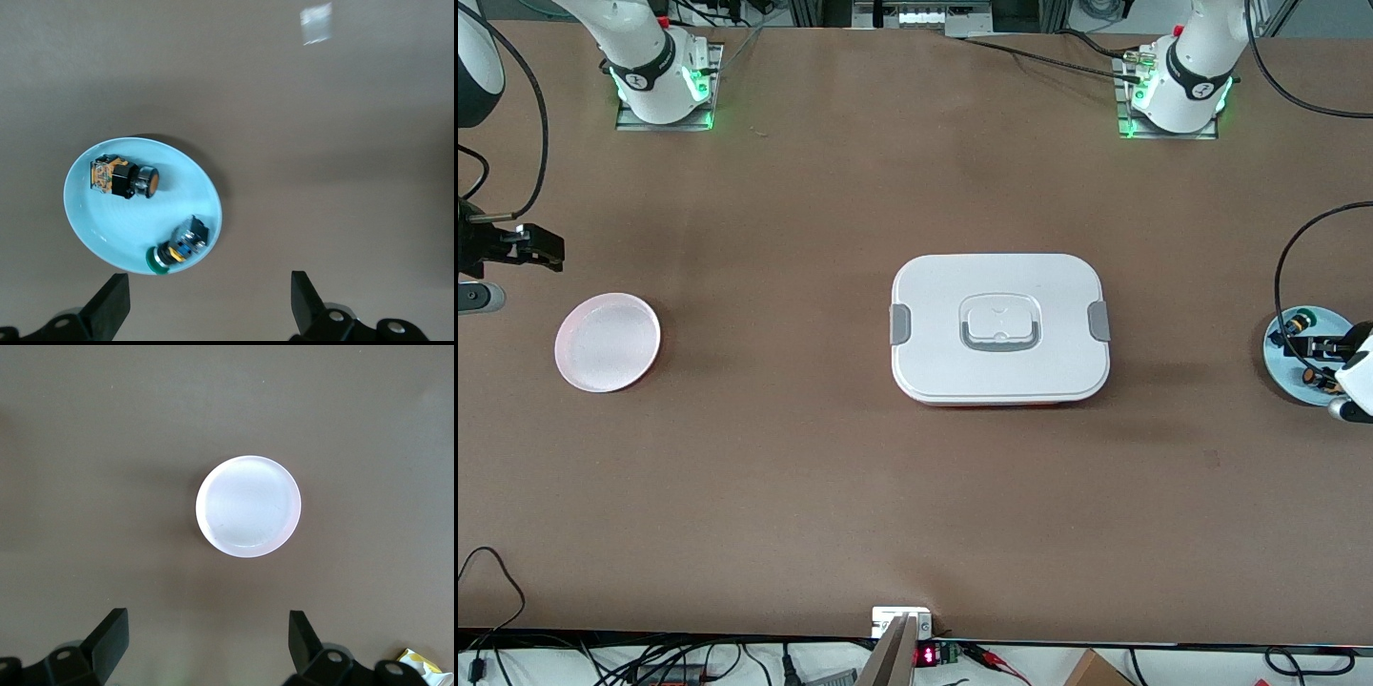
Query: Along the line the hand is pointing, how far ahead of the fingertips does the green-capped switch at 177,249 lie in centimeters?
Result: 15.2
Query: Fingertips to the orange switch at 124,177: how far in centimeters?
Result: 17.1
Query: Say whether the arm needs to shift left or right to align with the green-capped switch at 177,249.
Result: left
